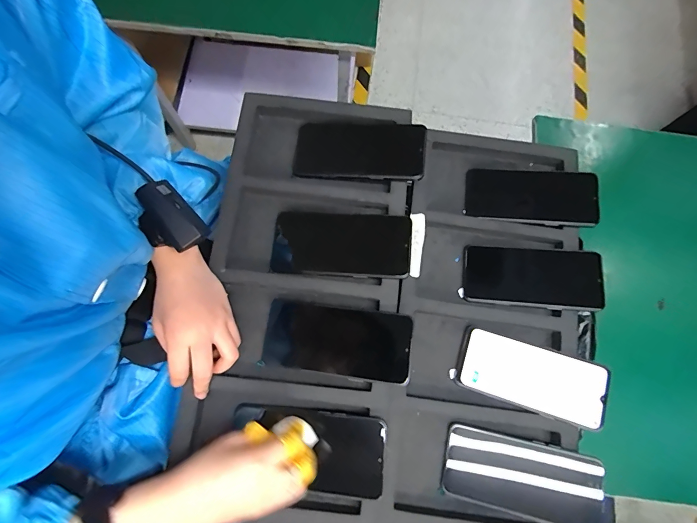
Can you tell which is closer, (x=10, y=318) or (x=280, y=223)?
(x=10, y=318)

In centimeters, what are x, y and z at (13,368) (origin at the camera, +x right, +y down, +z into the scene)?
(-20.6, 6.6, 22.7)

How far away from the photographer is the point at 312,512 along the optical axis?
1.231 ft

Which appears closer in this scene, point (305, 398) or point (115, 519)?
point (115, 519)

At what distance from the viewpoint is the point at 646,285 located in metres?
0.693

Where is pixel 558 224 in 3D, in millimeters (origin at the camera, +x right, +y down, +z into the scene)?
(273, -48, 481)

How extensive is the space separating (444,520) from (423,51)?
1542 millimetres

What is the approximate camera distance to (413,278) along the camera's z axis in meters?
0.462

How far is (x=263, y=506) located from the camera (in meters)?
0.317

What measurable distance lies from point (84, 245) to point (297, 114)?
317 mm

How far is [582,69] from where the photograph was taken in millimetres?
1275

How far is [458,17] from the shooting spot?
1.415 meters

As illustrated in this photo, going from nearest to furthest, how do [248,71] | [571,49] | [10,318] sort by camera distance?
[10,318] < [248,71] < [571,49]

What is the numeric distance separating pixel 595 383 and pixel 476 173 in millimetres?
298

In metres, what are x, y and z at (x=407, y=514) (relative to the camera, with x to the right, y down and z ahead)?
(0.065, 0.275, 0.402)

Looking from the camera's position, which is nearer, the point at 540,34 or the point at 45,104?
the point at 45,104

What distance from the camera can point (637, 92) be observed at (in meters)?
1.352

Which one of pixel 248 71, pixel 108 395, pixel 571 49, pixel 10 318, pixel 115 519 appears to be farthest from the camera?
pixel 571 49

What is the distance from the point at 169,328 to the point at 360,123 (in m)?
0.331

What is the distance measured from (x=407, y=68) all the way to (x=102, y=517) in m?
1.359

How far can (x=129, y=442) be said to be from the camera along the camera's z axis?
41.1cm

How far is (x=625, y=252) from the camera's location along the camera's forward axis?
709mm

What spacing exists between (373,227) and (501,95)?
1148 mm
